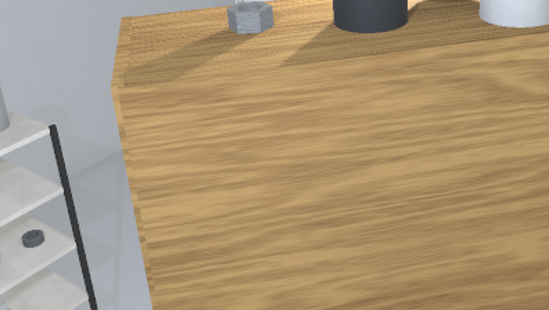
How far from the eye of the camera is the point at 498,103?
21.10 inches

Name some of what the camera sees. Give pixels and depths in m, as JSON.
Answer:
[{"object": "nut", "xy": [250, 17], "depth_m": 0.560}]

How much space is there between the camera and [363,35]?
1.778ft

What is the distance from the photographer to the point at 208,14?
0.622 meters

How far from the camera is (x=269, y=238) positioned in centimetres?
56.1

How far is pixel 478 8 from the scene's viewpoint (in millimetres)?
576

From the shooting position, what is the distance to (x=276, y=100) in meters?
0.508

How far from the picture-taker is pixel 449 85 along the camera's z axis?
1.715 ft
